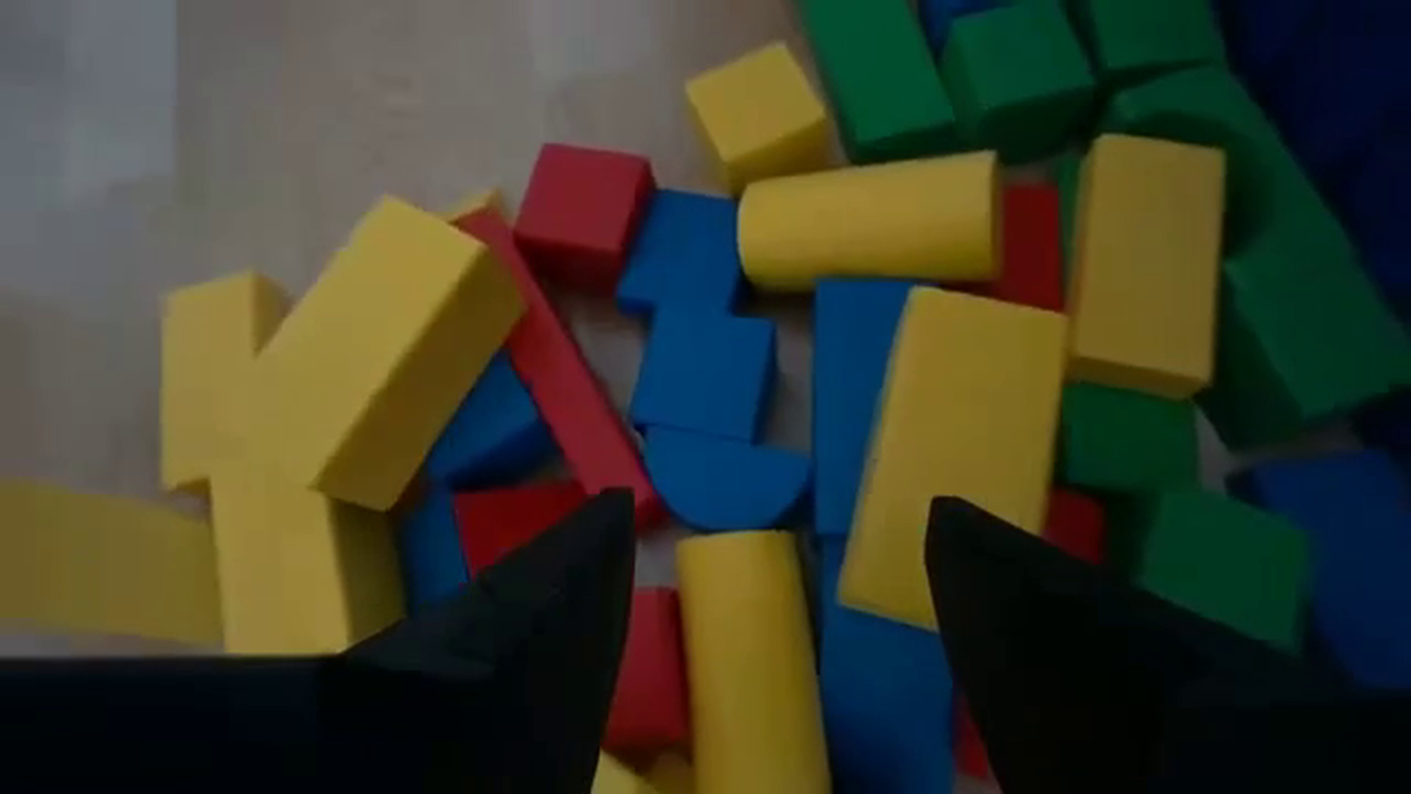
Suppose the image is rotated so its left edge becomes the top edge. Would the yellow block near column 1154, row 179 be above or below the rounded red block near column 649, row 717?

Below

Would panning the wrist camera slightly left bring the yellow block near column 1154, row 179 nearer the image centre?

No

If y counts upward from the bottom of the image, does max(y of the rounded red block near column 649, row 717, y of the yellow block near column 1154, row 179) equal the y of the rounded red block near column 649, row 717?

No

